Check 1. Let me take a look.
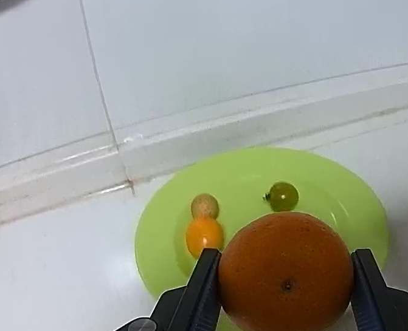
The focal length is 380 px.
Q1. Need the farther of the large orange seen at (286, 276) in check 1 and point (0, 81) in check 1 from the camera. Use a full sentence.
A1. Comparing how far the large orange seen at (286, 276) in check 1 and point (0, 81) in check 1 are from the camera, the farther is point (0, 81) in check 1.

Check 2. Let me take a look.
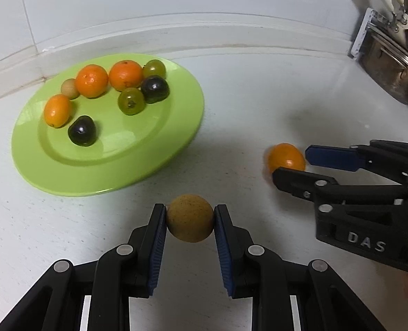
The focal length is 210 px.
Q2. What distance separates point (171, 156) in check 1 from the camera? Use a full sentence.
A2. The picture puts point (171, 156) in check 1 at a depth of 16.2 inches.

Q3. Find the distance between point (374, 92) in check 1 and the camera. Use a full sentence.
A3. Point (374, 92) in check 1 has a depth from the camera of 17.1 inches.

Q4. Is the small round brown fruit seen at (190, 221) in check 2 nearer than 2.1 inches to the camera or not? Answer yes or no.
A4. no

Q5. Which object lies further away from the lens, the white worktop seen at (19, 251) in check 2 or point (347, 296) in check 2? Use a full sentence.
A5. Comparing how far the white worktop seen at (19, 251) in check 2 and point (347, 296) in check 2 are from the camera, the farther is the white worktop seen at (19, 251) in check 2.

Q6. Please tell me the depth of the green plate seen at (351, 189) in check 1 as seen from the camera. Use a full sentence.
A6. The picture puts the green plate seen at (351, 189) in check 1 at a depth of 13.0 inches.

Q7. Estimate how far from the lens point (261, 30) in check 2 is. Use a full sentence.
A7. The distance between the lens and point (261, 30) in check 2 is 12.8 inches.

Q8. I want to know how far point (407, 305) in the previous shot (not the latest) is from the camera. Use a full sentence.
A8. The picture puts point (407, 305) in the previous shot (not the latest) at a depth of 3.0 inches.

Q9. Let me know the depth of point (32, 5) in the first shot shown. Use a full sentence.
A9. From the lens, point (32, 5) in the first shot shown is about 11.7 inches away.

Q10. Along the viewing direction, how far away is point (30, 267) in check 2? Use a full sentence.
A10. Looking through the camera, point (30, 267) in check 2 is about 4.4 inches away.

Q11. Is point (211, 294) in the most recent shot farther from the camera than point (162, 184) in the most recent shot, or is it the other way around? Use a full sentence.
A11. Comparing point (162, 184) in the most recent shot and point (211, 294) in the most recent shot, the more distant object is point (162, 184) in the most recent shot.

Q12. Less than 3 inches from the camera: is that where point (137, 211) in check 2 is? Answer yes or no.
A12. no

